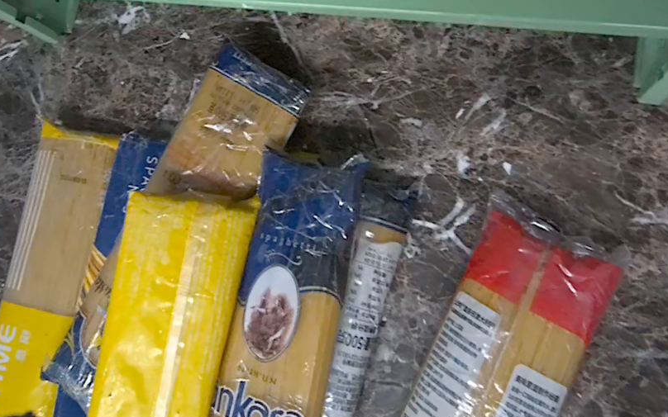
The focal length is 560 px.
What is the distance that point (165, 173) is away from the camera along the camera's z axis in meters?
0.406

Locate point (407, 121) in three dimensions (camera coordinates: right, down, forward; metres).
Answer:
(0.055, -0.063, 0.419)

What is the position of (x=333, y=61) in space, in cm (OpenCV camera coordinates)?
(-0.1, -11.2, 43.9)

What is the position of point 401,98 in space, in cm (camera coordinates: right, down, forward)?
(5.1, -8.0, 42.3)

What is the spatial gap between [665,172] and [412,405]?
0.218 metres

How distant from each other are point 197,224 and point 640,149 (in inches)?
11.82

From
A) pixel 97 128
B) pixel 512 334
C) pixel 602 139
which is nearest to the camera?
pixel 512 334

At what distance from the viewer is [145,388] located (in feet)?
1.218

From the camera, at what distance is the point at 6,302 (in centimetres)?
45.7

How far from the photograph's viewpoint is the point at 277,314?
0.368 m

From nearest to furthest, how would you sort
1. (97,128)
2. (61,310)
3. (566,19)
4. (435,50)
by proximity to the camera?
(566,19), (435,50), (61,310), (97,128)

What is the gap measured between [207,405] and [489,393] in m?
0.178

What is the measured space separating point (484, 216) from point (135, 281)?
24.1 centimetres

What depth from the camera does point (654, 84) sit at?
339 mm

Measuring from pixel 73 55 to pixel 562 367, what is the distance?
1.531 feet

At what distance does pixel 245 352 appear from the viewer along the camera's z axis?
0.373 metres

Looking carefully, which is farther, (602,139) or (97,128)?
(97,128)

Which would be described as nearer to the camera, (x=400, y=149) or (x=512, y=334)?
(x=512, y=334)

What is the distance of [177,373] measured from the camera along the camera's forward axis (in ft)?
1.218

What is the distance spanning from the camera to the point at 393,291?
0.412 metres

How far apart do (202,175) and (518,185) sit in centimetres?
22.4

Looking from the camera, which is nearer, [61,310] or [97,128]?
[61,310]

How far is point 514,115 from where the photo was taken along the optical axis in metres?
0.401
